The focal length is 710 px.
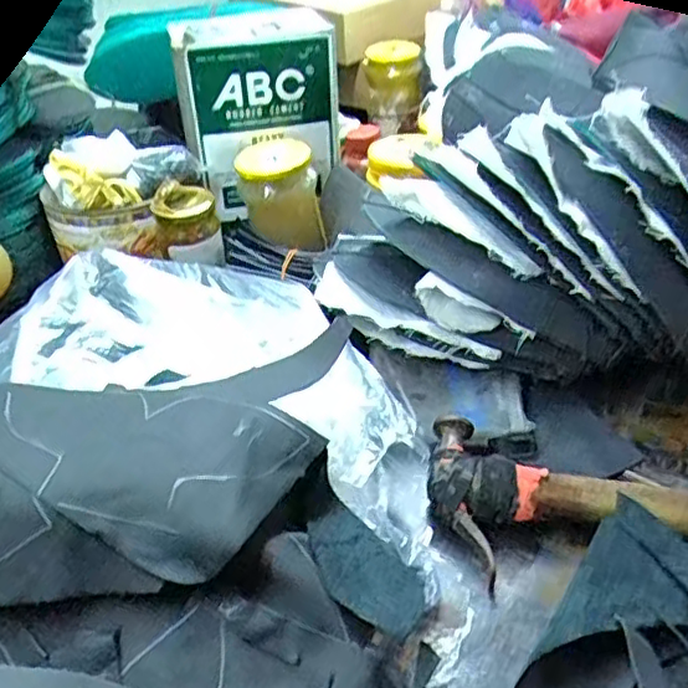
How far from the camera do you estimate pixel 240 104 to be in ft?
2.26

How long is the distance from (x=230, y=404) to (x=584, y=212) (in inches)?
11.21

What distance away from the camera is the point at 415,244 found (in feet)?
1.83

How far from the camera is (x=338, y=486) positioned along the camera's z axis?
1.436 feet

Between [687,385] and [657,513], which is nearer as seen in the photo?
[657,513]

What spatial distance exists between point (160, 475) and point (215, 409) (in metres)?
0.06

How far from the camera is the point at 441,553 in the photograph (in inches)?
17.72

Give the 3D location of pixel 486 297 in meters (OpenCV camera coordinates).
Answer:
(0.108, -0.035, 0.539)

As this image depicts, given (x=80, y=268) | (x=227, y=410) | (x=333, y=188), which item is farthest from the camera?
(x=333, y=188)

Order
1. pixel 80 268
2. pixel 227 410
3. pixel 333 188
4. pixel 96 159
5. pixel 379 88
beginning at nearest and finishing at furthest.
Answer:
pixel 227 410 → pixel 80 268 → pixel 96 159 → pixel 333 188 → pixel 379 88

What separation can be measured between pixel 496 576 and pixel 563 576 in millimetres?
41

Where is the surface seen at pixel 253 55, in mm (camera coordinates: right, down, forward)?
(-84, -270, 662)

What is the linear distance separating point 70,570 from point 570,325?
0.38 metres

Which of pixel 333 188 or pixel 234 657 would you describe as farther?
pixel 333 188

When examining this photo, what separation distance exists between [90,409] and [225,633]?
15.6 cm

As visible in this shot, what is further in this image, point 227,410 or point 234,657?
point 227,410

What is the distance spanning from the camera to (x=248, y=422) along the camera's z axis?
1.355 ft

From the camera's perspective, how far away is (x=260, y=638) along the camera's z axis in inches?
14.86

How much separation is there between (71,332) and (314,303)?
0.603ft

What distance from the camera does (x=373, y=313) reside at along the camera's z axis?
59.1cm

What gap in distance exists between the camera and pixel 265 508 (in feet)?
1.27

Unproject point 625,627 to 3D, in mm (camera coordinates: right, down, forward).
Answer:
(155, 157, 391)

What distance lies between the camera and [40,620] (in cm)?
39.2
